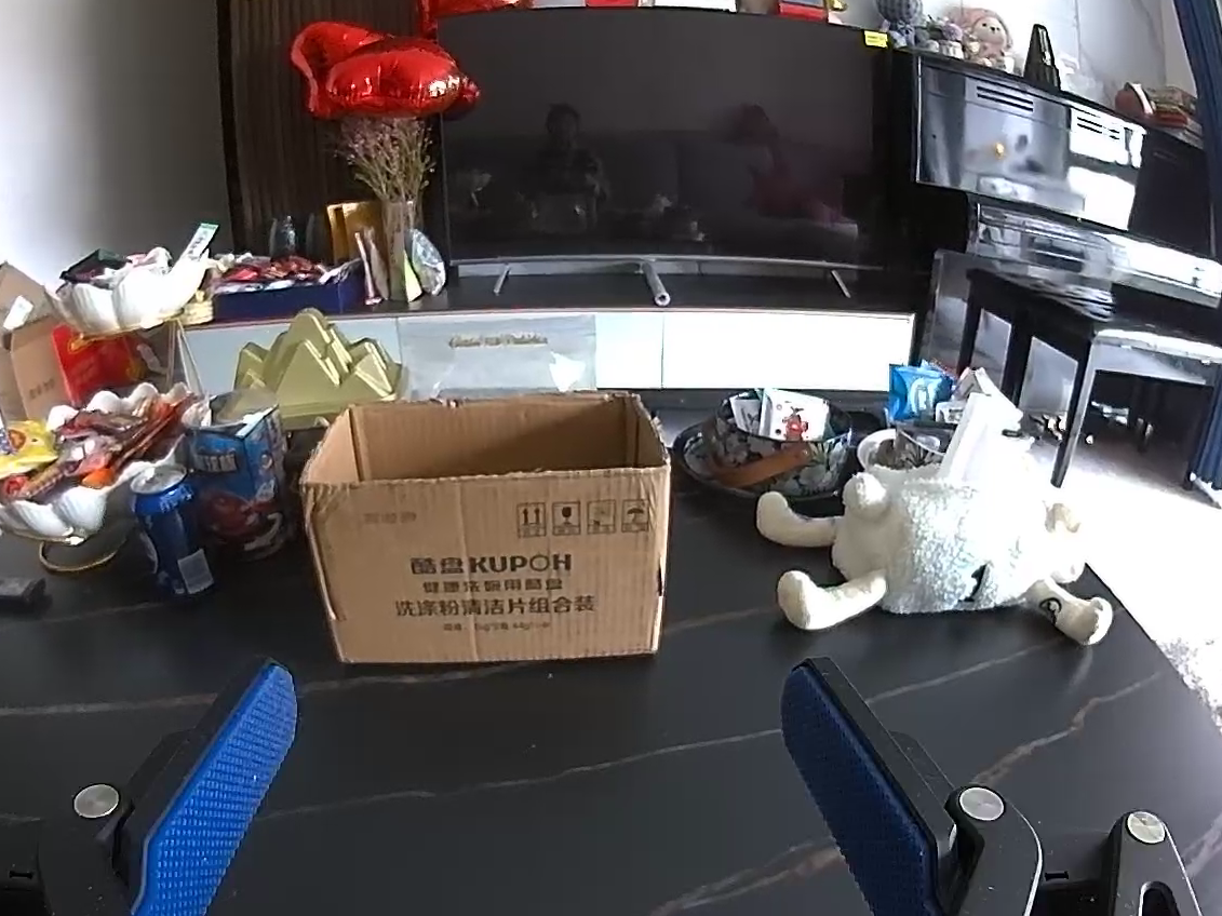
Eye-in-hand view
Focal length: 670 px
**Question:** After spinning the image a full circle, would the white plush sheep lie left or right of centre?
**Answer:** Right

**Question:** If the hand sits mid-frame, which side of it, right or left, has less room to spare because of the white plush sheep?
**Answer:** Right

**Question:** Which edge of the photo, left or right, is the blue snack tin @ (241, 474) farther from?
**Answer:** Right

